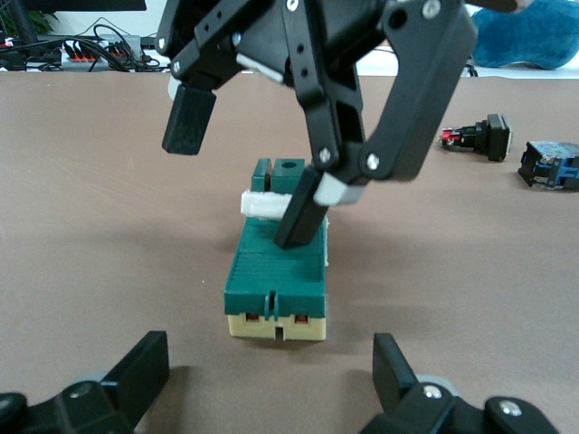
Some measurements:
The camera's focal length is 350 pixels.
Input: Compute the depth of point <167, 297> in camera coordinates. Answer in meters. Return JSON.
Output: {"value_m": 0.183}
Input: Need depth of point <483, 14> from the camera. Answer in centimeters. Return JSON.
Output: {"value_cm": 75.2}
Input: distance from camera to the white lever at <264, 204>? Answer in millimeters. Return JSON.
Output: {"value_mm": 170}
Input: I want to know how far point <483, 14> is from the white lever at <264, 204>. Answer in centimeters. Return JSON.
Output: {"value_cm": 84.6}
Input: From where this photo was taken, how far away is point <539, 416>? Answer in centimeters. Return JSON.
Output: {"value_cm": 9.2}
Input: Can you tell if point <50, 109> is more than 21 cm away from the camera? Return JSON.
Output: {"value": true}
